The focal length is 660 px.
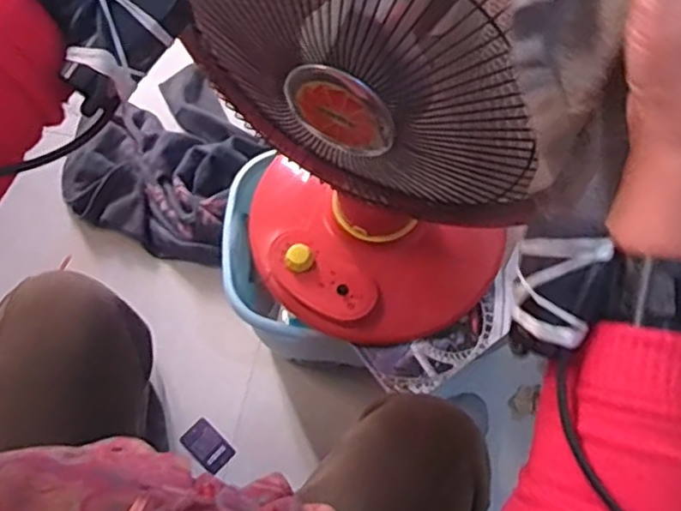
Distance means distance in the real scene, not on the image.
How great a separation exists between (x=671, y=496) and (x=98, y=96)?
329 millimetres

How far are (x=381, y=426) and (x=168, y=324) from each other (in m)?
0.614

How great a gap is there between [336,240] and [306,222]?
52 millimetres

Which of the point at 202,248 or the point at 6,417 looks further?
the point at 202,248

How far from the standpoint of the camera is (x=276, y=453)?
1.014m

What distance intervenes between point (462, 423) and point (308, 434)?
0.496 m

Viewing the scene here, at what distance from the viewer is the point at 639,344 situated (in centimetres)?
30.6

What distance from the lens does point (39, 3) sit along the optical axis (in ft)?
1.036

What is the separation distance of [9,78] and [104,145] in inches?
38.30

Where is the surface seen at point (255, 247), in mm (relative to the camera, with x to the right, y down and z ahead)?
(-111, -11, 861)

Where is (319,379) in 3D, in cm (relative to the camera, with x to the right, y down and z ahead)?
(-3.3, 19.7, 105.3)

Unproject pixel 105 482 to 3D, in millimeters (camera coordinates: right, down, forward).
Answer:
(-132, 128, 374)

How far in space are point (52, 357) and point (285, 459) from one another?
0.471m

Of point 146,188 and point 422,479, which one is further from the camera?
point 146,188

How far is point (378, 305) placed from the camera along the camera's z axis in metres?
0.791

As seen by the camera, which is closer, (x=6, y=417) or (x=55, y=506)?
(x=55, y=506)

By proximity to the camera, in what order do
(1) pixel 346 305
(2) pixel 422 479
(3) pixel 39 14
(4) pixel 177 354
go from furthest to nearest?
1. (4) pixel 177 354
2. (1) pixel 346 305
3. (2) pixel 422 479
4. (3) pixel 39 14

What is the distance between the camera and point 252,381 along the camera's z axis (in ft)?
3.521

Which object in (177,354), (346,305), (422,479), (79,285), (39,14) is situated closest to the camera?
(39,14)

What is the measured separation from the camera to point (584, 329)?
32.0 cm

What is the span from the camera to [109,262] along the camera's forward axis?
1.175m

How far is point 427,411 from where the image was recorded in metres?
0.590

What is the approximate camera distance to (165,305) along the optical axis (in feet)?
3.716
